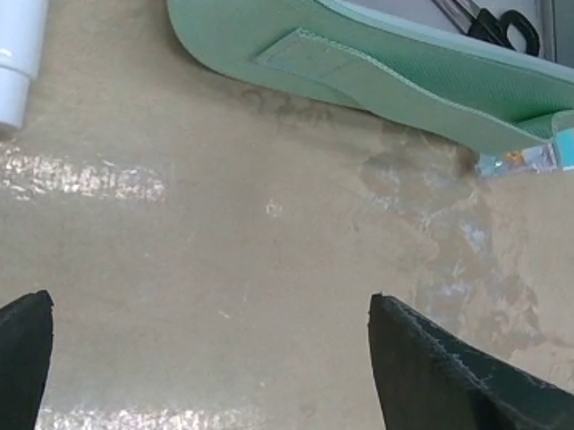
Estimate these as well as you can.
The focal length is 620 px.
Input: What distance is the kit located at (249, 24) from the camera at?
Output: About 23.5 centimetres.
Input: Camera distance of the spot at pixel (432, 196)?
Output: Around 36.0 centimetres.
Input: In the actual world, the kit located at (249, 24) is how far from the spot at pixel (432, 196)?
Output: About 17.0 centimetres.
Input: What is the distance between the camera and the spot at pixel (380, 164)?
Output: Its depth is about 34.1 centimetres.
